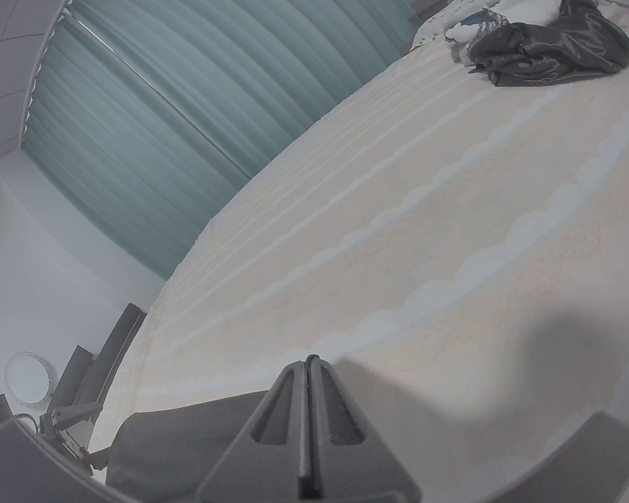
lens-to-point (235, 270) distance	290 mm.
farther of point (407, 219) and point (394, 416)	Point (407, 219).
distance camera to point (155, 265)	1903 mm.
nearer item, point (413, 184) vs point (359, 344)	Point (359, 344).
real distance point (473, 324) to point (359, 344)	53 mm.
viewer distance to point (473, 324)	69 mm.
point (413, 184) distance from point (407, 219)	37 mm.
